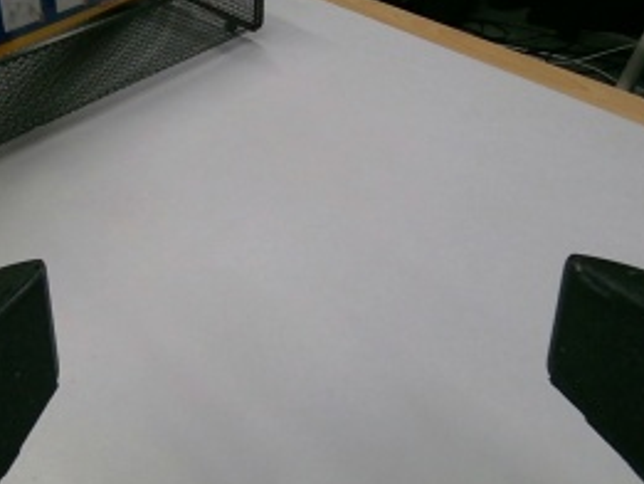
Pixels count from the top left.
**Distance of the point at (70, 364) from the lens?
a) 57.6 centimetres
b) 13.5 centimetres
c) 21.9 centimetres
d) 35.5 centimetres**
c) 21.9 centimetres

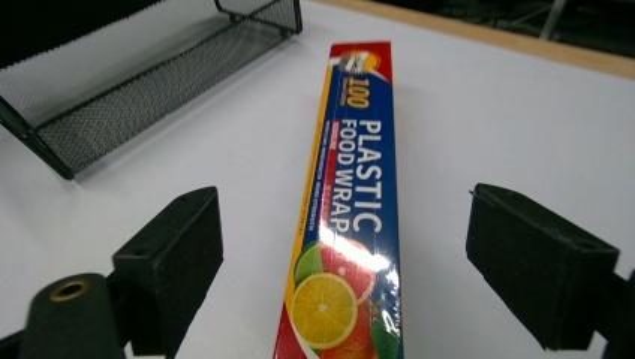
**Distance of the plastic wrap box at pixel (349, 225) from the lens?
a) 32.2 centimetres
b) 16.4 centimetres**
b) 16.4 centimetres

